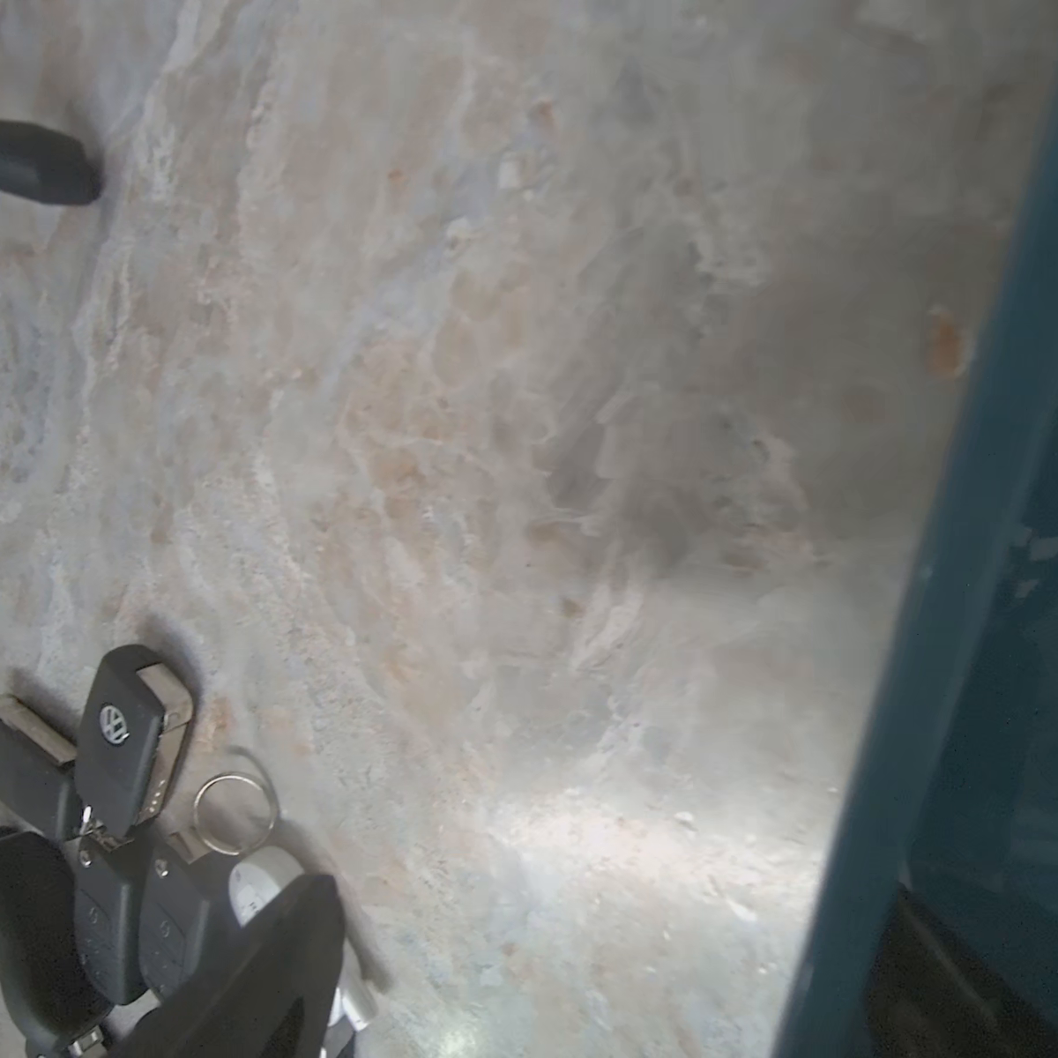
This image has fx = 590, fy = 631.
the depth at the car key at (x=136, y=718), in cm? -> 19.1 cm, roughly.
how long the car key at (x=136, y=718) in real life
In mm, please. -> About 65 mm.
